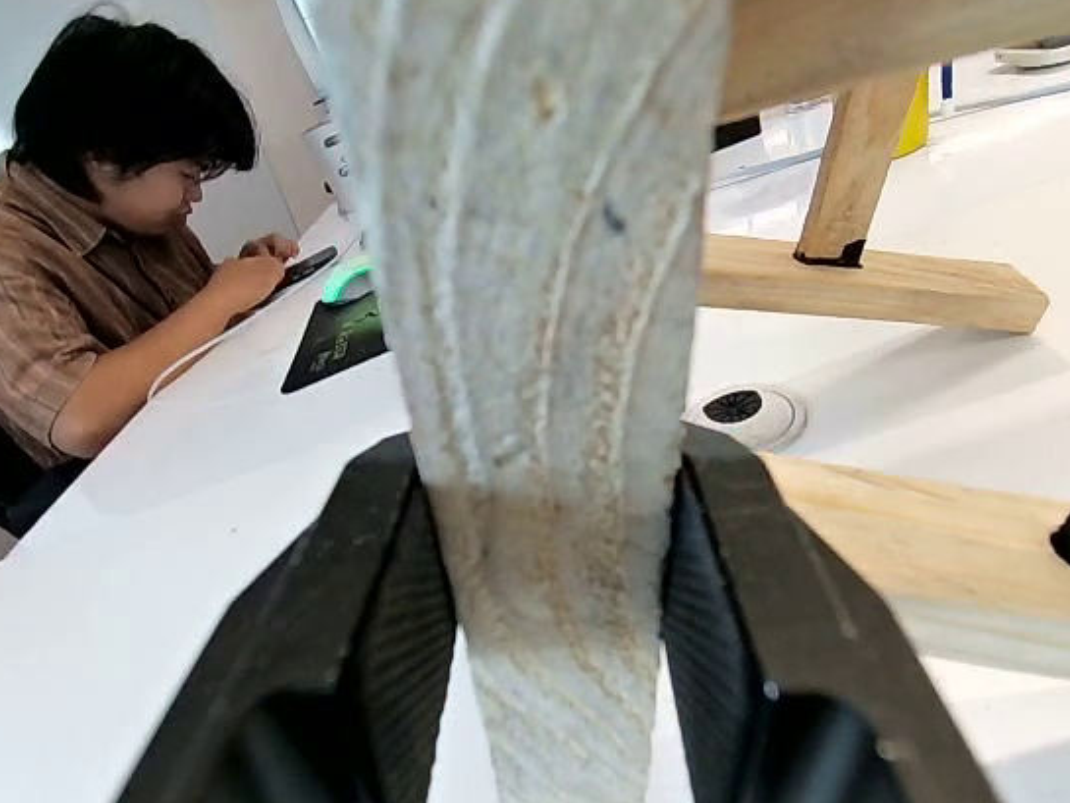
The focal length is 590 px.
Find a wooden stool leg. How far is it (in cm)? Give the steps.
Position in the image: (866, 124)
Edge pixels: (823, 155), (885, 175)
Span in pixels = √((885 - 823)² + (175 - 155)²) = 65 px
Physical span ≈ 2.5 cm
Distance from the camera = focal length × physical span / span in pixels = 590 × 2.5 / 65 = 22.7 cm
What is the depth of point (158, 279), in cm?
89.7
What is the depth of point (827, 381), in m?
0.300
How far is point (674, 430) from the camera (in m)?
0.066
